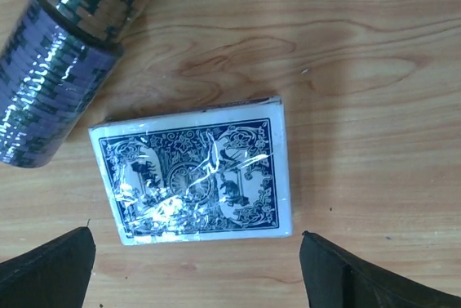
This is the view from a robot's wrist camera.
Width-wise, the blue card deck comes in at 3.5 inches.
The distance from the camera to the blue card deck comes out to 6.4 inches.
